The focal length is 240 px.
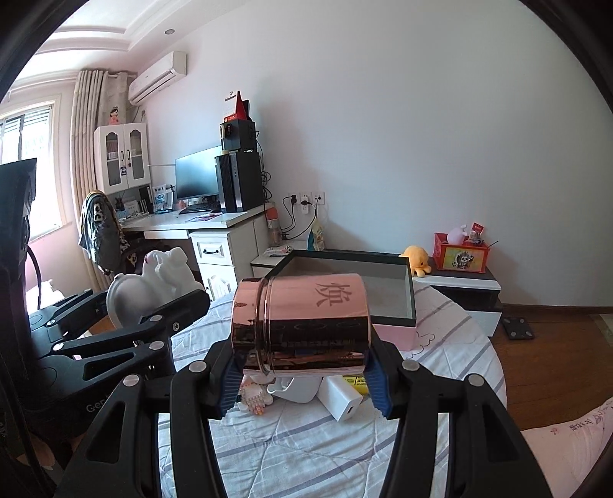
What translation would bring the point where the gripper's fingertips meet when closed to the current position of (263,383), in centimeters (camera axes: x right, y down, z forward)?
(-4.8, 10.9, 12.7)

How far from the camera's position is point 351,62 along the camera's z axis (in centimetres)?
108.1

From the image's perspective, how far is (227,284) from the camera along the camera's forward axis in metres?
1.366

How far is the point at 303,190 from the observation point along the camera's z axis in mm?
1539

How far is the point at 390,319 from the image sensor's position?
31.1 cm

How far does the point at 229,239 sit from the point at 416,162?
1185mm

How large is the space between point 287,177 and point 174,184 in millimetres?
1209

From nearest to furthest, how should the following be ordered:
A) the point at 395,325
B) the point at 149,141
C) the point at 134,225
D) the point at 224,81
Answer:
the point at 395,325 < the point at 224,81 < the point at 134,225 < the point at 149,141

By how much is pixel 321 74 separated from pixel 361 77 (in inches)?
10.37

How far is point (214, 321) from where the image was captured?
42.1 centimetres

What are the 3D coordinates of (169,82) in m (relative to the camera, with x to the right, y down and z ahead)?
(-1.273, -1.723, 1.488)

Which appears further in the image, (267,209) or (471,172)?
(267,209)

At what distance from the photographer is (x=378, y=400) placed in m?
0.071

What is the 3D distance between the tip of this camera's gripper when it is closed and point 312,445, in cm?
17.4

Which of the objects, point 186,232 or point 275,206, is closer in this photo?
point 186,232

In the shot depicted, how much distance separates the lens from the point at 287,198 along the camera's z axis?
1591 millimetres

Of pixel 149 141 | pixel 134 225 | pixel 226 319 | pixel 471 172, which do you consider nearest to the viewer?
pixel 226 319

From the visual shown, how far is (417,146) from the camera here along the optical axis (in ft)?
3.848

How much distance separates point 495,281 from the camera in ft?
3.270

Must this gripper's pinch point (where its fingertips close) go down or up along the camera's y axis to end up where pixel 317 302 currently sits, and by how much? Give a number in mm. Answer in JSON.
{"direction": "up", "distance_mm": 21}

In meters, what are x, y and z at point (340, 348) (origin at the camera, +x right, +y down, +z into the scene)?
(0.014, 0.032, 0.083)

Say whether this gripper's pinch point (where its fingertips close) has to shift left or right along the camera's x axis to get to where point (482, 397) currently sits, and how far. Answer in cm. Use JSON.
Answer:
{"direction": "right", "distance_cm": 5.6}

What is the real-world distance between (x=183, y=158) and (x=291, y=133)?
2.956 feet

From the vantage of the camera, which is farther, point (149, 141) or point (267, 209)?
point (149, 141)

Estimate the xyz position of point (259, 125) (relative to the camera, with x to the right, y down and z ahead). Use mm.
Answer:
(-300, -976, 1455)

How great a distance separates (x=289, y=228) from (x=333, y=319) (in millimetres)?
1606

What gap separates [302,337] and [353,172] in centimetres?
146.2
